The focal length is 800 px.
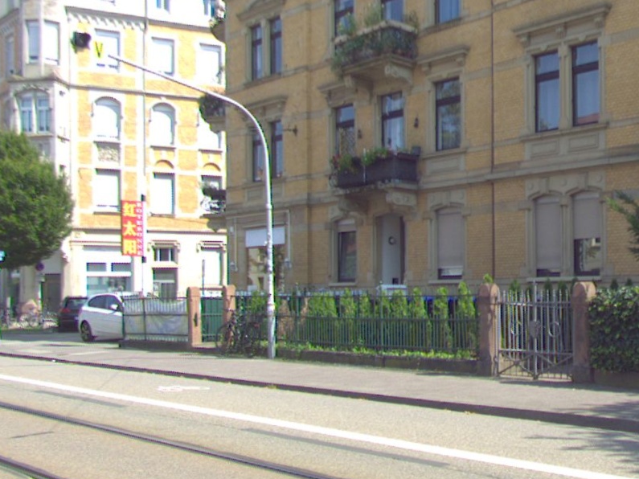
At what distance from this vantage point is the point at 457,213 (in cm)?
2272

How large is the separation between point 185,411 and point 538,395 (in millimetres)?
4861

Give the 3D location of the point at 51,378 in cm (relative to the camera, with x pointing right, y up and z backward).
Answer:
(-485, -254, -1609)

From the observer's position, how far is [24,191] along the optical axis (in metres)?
41.3

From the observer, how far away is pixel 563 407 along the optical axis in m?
9.62

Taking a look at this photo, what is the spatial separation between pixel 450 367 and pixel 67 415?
639 centimetres

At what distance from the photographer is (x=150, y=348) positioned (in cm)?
2304

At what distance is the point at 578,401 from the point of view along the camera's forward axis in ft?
34.0

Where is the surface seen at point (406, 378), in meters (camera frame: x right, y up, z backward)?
(1.52, -2.35, -13.89)

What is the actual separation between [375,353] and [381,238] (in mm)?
9440

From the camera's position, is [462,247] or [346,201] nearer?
[462,247]

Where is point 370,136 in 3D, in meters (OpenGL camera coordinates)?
(1.68, 3.14, -25.51)

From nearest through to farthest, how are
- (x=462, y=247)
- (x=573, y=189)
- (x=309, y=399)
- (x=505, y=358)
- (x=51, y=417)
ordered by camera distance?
1. (x=51, y=417)
2. (x=309, y=399)
3. (x=505, y=358)
4. (x=573, y=189)
5. (x=462, y=247)

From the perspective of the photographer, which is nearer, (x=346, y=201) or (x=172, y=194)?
(x=346, y=201)

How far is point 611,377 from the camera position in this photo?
11.5 meters

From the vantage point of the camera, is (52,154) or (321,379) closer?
(321,379)

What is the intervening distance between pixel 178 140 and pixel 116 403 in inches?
1502

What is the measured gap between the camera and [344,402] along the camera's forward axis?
11.7 m

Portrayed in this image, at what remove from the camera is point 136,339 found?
23972mm

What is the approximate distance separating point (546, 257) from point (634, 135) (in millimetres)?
3826

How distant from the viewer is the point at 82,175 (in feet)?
155

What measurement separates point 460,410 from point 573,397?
5.49ft

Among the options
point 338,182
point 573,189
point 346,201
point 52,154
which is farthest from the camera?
point 52,154
